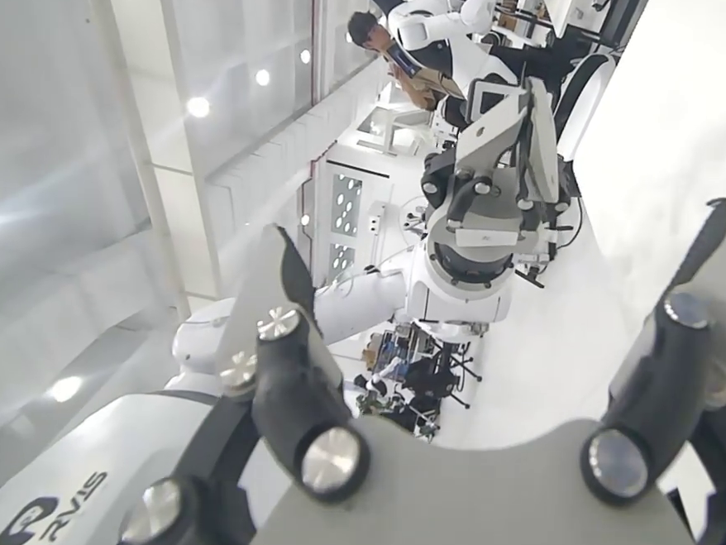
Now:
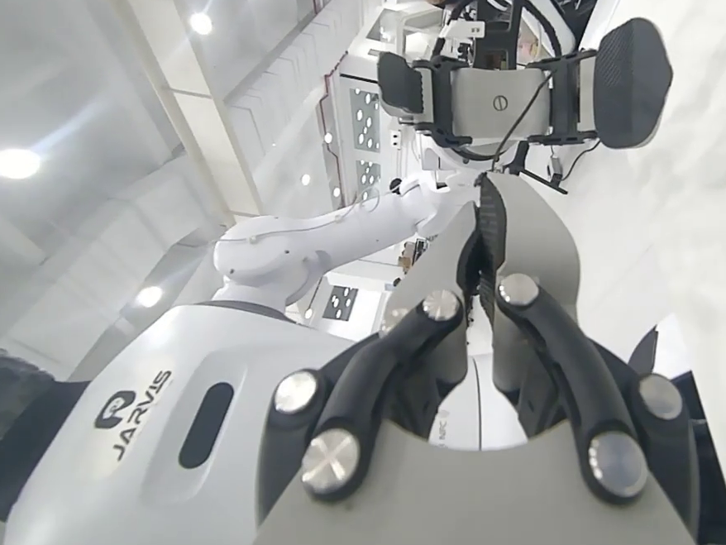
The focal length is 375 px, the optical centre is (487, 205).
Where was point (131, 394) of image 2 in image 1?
[52, 501]
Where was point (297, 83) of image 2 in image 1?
[282, 166]
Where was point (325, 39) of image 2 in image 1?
[317, 128]
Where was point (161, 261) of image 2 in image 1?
[90, 347]
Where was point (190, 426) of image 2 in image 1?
out of view
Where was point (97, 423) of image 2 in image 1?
[0, 542]
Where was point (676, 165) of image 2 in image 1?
[649, 266]
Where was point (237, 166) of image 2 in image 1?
[204, 244]
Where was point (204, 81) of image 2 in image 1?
[189, 159]
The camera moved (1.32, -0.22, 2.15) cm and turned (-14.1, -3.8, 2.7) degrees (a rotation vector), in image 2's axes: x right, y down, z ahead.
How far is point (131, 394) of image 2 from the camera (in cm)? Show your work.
Same point in image 1: (52, 501)
Lens distortion: too large to triangulate
Depth ≈ 33.7 cm
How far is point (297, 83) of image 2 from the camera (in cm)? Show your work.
Same point in image 1: (282, 166)
Lens distortion: small
With the camera's turn undone = (282, 166) rotated by (14.1, 3.8, -2.7) degrees = (300, 81)
Parallax in x = 300 − 297 = 3 px, too small to triangulate
Depth ≈ 483.7 cm
